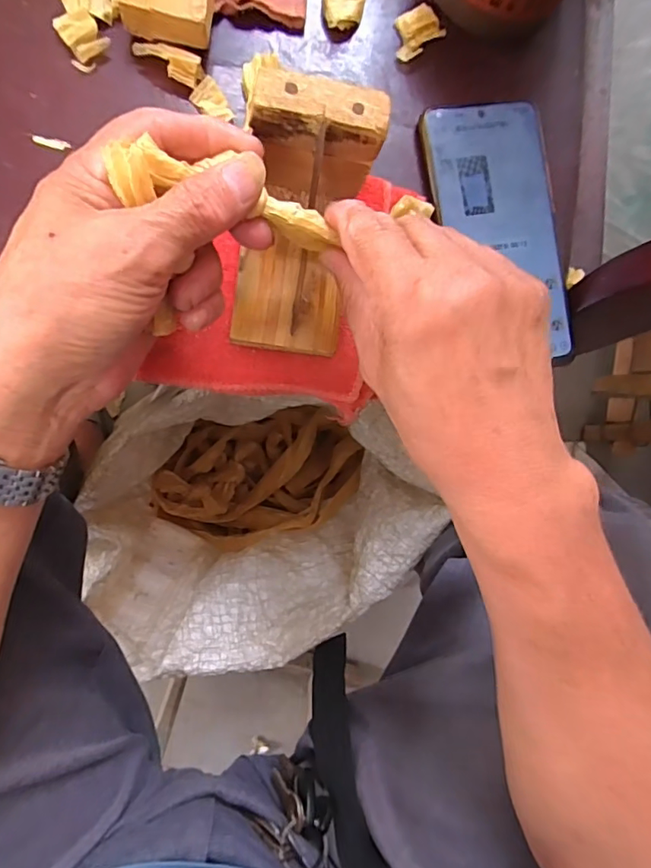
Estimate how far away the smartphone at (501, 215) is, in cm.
30.9
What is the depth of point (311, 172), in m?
0.215
